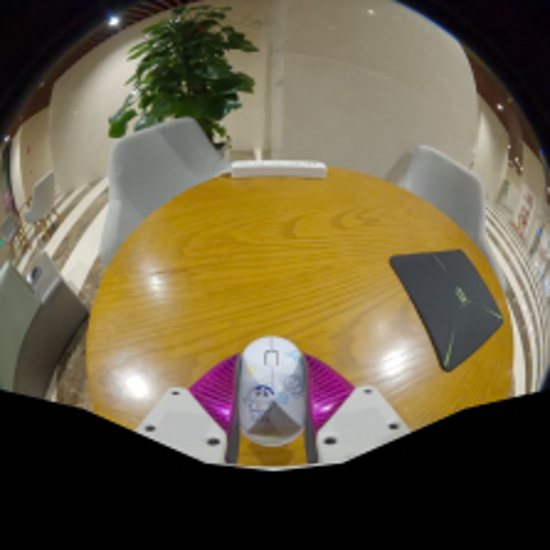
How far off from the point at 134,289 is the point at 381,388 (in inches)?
12.94

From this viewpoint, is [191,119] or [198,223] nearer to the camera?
[198,223]

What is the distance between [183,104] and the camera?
3.010 ft

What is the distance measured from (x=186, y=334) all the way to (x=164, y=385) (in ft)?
0.21

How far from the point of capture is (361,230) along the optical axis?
1.152 ft

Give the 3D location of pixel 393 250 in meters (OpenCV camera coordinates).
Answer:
(0.197, -0.041, 0.320)

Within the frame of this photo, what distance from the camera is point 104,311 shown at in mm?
226

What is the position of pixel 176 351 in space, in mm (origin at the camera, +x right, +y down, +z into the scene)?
(-106, 82, 204)

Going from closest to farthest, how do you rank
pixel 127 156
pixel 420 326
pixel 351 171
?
pixel 420 326 < pixel 351 171 < pixel 127 156

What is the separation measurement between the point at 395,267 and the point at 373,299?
8.0 centimetres

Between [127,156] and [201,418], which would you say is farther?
[127,156]

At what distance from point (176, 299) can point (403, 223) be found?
43.2cm

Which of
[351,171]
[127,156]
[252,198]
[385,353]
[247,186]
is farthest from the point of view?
[127,156]

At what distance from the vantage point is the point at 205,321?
0.23 meters

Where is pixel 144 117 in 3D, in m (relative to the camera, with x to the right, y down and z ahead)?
(-0.772, -0.935, 0.813)

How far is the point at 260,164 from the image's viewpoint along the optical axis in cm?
47.8

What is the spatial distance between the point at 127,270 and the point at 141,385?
18.7 cm

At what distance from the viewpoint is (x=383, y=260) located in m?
0.30

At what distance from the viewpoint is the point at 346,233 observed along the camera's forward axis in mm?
344

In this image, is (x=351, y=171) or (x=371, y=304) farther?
(x=351, y=171)

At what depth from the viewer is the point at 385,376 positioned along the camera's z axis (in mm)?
188

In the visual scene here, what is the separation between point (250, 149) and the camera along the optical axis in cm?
306.0

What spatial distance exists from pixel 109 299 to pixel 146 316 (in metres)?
0.08
